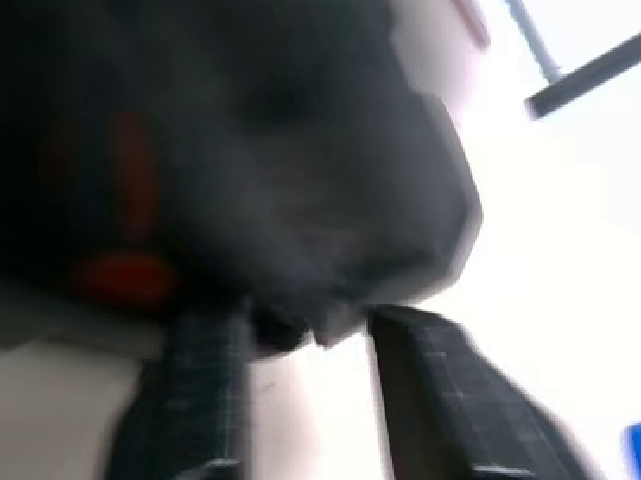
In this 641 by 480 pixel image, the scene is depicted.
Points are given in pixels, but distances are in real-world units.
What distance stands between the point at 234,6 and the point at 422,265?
64 millimetres

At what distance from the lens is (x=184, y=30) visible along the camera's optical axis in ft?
0.34

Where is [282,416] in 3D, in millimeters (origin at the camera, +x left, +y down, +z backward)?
(10, 45, -171)

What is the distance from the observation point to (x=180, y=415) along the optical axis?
0.253 feet

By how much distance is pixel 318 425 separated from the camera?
7.24 inches

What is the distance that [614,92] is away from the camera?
870 millimetres

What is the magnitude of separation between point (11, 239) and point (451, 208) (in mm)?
85

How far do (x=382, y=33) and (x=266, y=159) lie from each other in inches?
1.08

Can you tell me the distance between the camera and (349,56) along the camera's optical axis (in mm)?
113

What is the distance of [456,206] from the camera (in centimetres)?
14.4

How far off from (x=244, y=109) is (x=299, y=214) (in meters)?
0.02

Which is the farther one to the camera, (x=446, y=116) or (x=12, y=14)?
(x=446, y=116)

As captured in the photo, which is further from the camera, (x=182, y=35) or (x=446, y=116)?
(x=446, y=116)

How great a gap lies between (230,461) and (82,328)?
58 millimetres

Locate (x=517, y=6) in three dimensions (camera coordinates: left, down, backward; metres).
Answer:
(-0.259, -0.309, -0.957)

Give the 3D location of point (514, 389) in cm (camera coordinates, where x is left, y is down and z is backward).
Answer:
(-2.4, 1.8, -8.4)

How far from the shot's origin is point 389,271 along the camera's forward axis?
0.14 metres

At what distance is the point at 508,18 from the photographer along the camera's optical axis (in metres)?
0.96

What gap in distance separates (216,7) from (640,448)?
42.4cm

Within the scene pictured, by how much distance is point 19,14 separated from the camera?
0.10 metres
